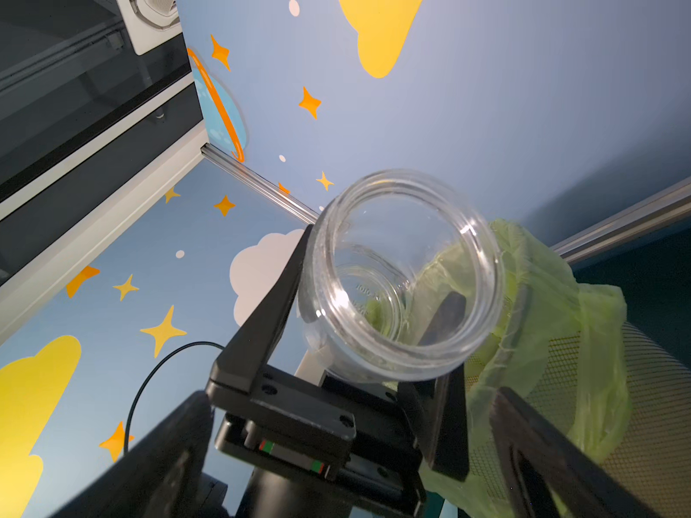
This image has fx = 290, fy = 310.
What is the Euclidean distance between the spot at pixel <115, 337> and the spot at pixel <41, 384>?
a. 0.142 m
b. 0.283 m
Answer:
a.
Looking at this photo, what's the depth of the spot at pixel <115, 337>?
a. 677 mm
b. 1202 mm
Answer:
a.
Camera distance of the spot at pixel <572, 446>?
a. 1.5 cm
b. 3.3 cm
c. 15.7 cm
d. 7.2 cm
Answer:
d.
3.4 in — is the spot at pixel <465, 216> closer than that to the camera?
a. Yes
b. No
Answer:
b.
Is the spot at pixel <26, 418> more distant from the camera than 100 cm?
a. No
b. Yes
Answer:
a.
